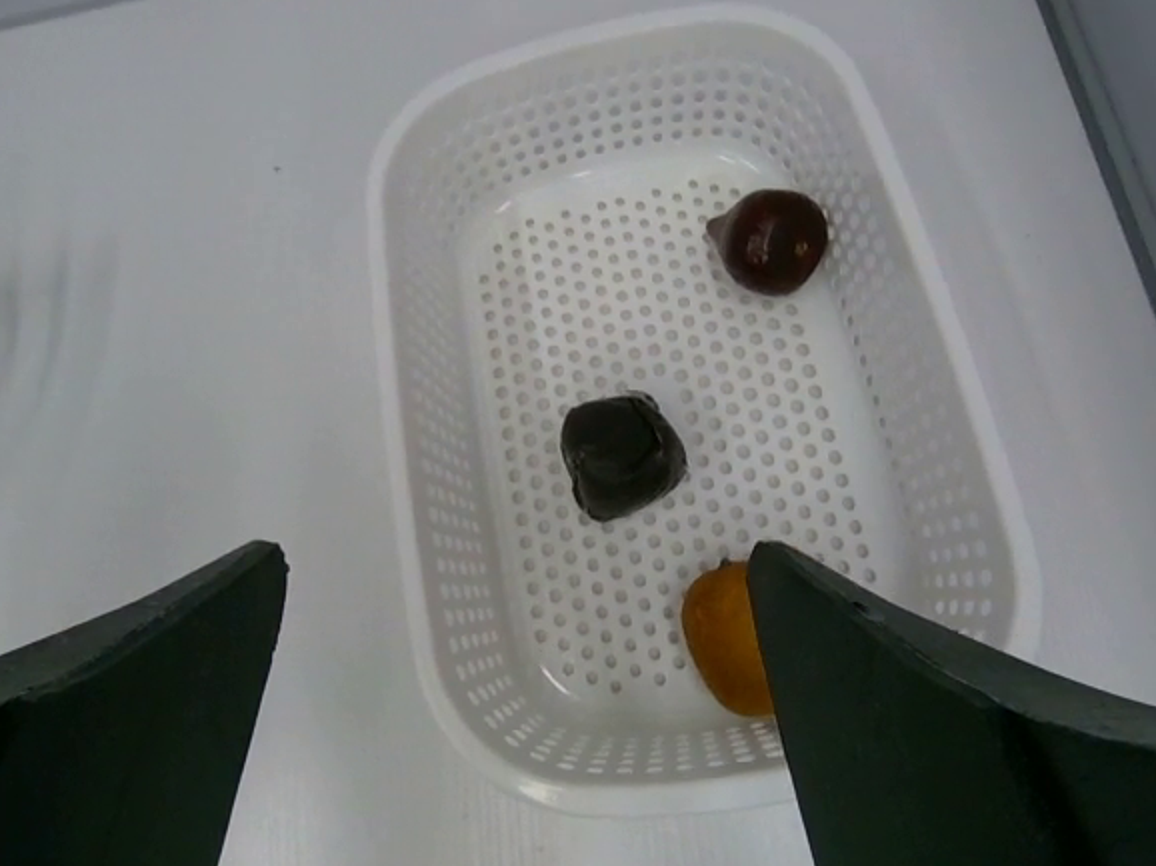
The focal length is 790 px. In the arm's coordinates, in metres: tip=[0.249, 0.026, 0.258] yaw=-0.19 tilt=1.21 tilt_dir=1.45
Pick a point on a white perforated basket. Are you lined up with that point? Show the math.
White perforated basket: pixel (549, 183)
Going straight down, the gripper lands at: (609, 655)
Gap right in the image: about -0.027 m
Gap up in the image: about 0.266 m
Image right, in the arm's axes = (cos(yaw), sin(yaw)) = (cos(-0.19), sin(-0.19)) = (0.982, -0.189)
Image up, in the arm's axes = (-sin(yaw), cos(yaw)) = (0.189, 0.982)
Move = gap right * image right + gap up * image up = -0.027 * (0.982, -0.189) + 0.266 * (0.189, 0.982) = (0.024, 0.266) m
Goal = tip + move = (0.249, 0.026) + (0.024, 0.266) = (0.273, 0.292) m
Length of the move = sqrt(0.024^2 + 0.266^2) = 0.267 m
Lined up (within 0.02 m)? 0.267 >= 0.02, so no
